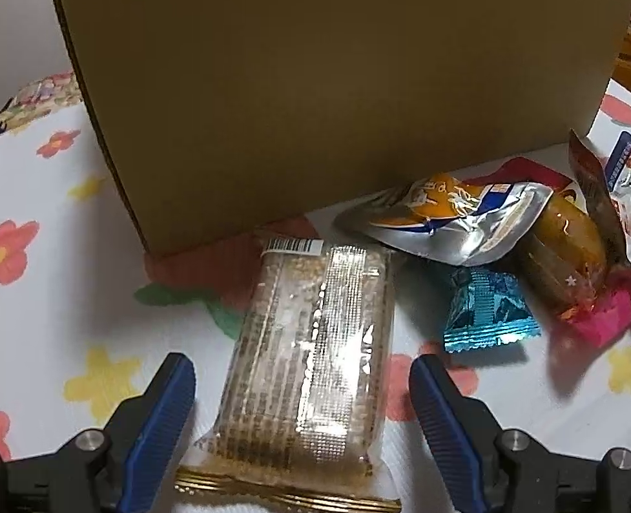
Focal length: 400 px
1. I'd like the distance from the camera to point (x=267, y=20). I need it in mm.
105
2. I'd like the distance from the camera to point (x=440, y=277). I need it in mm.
151
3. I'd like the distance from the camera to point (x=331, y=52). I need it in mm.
122
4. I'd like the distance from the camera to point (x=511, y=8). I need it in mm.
129
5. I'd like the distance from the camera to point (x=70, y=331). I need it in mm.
138
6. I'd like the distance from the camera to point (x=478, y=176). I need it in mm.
200
